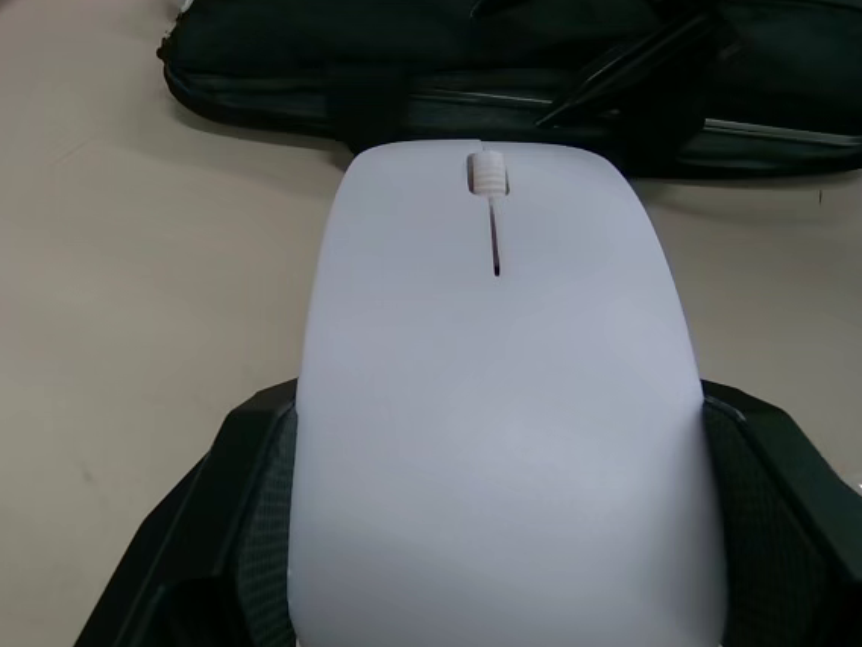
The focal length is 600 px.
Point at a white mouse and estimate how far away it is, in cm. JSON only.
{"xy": [509, 533], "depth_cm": 6.9}
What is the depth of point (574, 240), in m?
0.098
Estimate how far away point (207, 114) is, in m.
0.307
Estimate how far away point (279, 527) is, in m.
0.070
